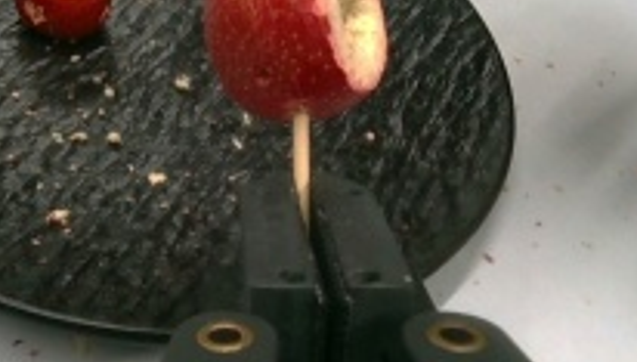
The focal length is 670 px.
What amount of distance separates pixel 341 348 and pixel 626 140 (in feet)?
0.679

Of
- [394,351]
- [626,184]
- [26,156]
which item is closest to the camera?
[394,351]

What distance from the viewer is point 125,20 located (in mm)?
216

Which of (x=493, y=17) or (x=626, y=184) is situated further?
(x=493, y=17)

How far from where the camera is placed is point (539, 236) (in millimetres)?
213

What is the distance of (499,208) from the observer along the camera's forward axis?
0.216 m

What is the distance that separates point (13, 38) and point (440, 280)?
0.145 m

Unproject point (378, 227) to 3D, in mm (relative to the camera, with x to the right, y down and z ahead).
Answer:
(8, 6, 92)

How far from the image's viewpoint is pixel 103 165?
174 millimetres

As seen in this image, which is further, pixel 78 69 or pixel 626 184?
pixel 626 184

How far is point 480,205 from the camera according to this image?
0.183m

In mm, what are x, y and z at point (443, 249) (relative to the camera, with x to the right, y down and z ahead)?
(30, 17, 170)

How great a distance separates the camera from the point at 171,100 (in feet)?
0.650

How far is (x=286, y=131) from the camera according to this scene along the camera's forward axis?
0.659 ft

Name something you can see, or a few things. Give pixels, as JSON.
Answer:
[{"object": "thin wooden skewer", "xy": [301, 150]}]

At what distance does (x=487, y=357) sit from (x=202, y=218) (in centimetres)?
11.1

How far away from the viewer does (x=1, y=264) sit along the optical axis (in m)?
0.138

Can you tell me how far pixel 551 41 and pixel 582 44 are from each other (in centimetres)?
1.4
